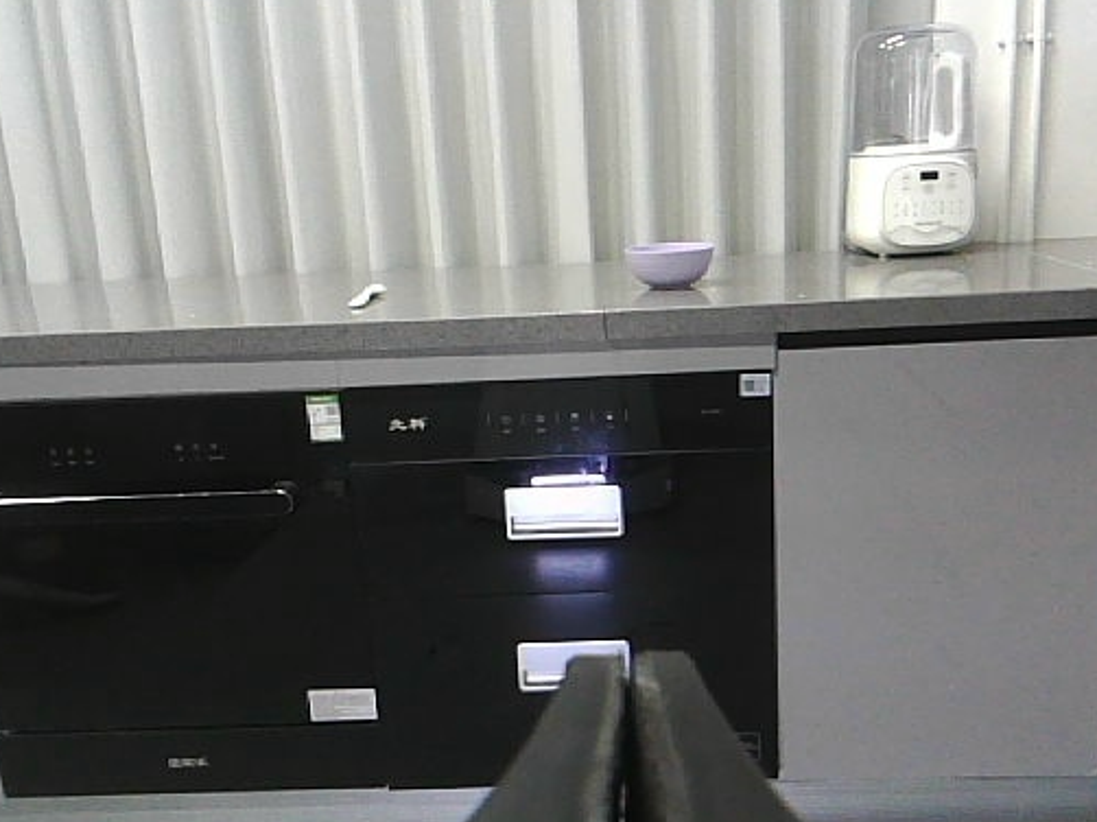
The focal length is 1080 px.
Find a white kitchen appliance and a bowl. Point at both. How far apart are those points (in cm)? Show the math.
White kitchen appliance: at (910, 169), depth: about 173.7 cm
Bowl: at (667, 265), depth: about 153.4 cm
Difference in the image plane: about 43.7 cm
Depth difference = 173.7 - 153.4 = 20.3 cm
Total distance = sqrt(difference in the image plane^2 + depth difference^2) = sqrt(43.7^2 + 20.3^2) = 48.2 cm
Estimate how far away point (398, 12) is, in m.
1.939
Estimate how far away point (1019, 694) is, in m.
1.555
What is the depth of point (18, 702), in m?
1.602
